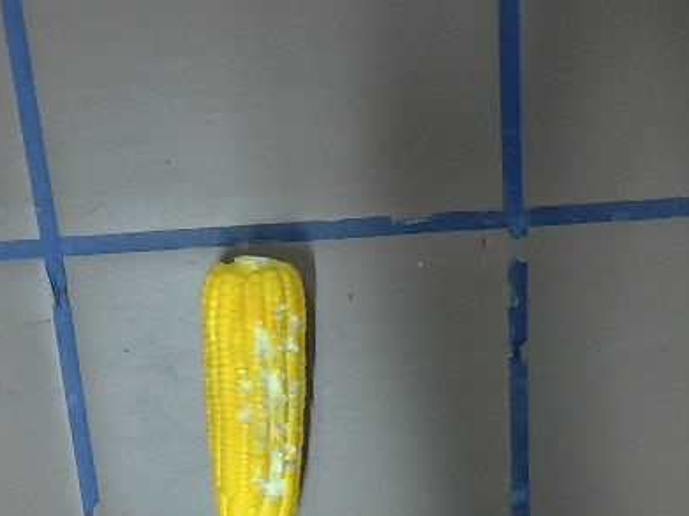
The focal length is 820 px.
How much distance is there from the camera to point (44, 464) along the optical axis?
0.428 m

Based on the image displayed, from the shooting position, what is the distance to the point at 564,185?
0.403 meters

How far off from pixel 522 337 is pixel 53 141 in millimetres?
251

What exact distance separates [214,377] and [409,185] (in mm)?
132

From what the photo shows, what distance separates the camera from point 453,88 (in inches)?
15.36

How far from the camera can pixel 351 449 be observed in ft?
1.420

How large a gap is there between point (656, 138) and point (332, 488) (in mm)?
243

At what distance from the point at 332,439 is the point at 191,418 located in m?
0.076

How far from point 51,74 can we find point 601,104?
25.8 centimetres

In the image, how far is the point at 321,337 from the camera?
0.417 meters

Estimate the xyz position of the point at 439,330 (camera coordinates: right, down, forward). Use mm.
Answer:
(49, 37, 418)

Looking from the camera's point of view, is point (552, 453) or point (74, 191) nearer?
point (74, 191)

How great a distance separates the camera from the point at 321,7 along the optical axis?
1.243 feet

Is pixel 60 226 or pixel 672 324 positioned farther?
pixel 672 324

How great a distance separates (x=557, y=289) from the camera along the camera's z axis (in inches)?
16.36

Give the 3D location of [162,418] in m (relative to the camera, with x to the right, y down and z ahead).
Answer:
(-0.096, 0.085, 0.424)

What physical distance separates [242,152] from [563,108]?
0.503 ft

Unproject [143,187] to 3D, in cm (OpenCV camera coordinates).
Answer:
(-9.7, -3.4, 39.5)

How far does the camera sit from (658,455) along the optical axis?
44.0 cm

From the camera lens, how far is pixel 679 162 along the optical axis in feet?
1.322

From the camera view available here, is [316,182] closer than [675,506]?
Yes
